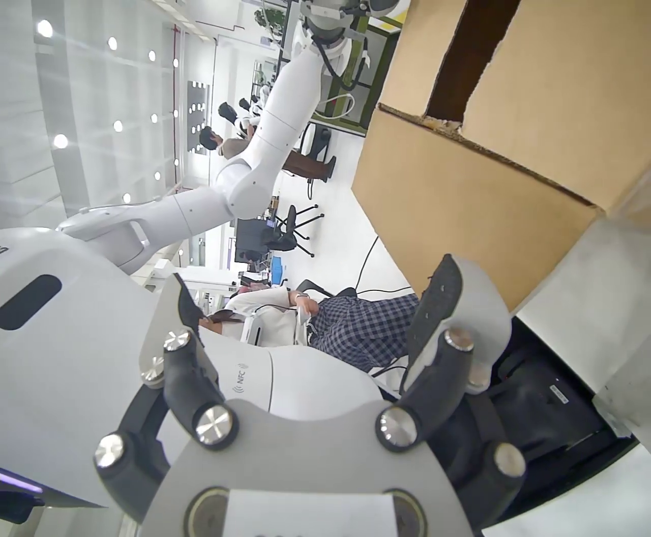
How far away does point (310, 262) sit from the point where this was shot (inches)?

Roughly 137.1in from the viewpoint.

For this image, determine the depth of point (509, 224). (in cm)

Estimated at 13.9cm.

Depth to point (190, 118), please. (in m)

The camera is 5.799m from point (190, 118).

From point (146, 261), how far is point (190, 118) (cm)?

Straight line: 693.0cm.

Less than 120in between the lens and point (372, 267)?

Yes

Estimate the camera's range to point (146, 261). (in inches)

Depth: 18.4in.

